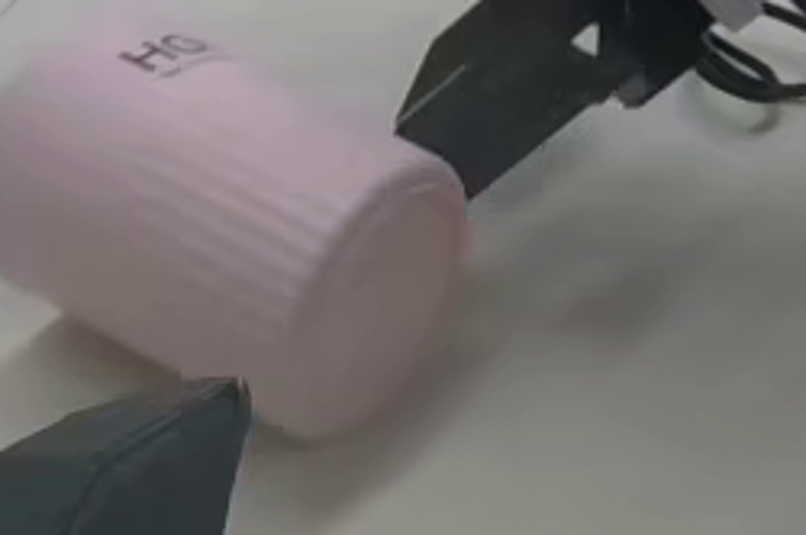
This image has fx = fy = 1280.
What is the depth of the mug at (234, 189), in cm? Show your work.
True size ≈ 7.4 cm
Edges: (150, 358), (284, 90)
Size in pixels = √((284 - 150)² + (358 - 90)²) = 300 px
Distance from the camera = focal length × true size / size in pixels = 1280 × 7.4 / 300 = 31.6 cm
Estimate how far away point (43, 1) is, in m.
0.503
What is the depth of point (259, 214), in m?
0.293
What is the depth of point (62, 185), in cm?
30.8
